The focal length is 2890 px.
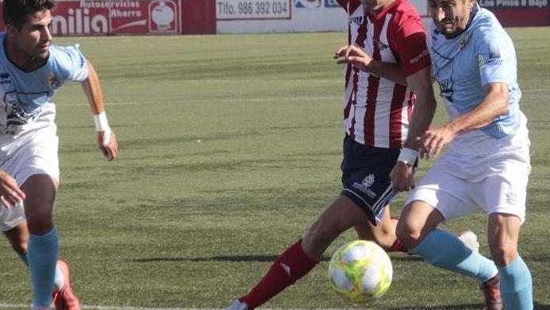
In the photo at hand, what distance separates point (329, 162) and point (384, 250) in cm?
1471

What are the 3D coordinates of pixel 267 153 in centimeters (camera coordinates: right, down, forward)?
(-8, -2, 3285)

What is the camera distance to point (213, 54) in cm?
7532

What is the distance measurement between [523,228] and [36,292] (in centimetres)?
765

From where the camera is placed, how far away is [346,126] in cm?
1612

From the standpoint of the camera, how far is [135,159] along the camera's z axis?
32.3 meters

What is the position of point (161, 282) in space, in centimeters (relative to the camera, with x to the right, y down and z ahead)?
(-71, 80, 1815)

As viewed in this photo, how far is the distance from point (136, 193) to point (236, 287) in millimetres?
9191

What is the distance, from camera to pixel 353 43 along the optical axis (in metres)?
15.6

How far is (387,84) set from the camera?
1572 centimetres

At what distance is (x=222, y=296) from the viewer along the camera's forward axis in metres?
17.3

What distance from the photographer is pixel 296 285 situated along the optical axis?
58.3ft

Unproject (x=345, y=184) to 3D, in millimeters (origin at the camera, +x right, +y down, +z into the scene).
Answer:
(382, 161, 15639)

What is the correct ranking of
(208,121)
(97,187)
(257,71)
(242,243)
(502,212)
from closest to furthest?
(502,212), (242,243), (97,187), (208,121), (257,71)

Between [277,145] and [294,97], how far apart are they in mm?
14272

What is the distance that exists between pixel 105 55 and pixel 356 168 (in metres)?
61.5

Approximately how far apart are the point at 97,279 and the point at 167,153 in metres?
14.9

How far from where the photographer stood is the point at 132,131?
38364 millimetres

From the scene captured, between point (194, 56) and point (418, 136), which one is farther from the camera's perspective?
point (194, 56)

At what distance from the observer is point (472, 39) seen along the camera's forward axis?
46.3ft

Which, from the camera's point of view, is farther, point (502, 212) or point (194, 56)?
point (194, 56)

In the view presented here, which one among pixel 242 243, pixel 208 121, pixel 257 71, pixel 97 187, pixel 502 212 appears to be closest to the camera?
pixel 502 212

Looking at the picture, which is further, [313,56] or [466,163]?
[313,56]
